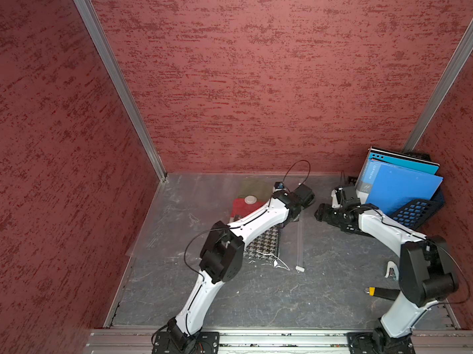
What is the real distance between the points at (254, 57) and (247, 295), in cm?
83.1
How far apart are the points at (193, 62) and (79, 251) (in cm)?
71.5
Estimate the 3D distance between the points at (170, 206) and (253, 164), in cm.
44.3
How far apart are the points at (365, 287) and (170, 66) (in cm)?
106.0
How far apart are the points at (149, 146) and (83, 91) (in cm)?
37.9
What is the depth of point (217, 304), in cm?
83.7
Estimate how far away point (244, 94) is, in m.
0.926
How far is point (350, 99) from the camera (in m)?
0.947
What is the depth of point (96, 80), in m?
0.793
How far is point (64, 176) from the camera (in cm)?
66.6
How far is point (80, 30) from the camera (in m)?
0.723
